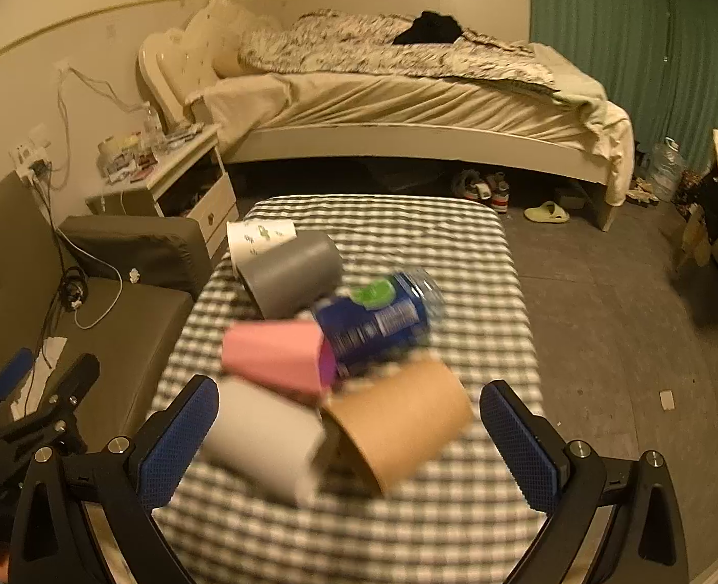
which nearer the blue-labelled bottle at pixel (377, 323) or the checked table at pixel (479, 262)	The blue-labelled bottle
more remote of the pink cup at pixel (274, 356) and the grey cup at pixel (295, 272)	The grey cup
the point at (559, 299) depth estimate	37.3 inches
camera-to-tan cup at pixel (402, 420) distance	7.2 inches
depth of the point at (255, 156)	46.8 inches
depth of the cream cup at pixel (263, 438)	7.4 inches
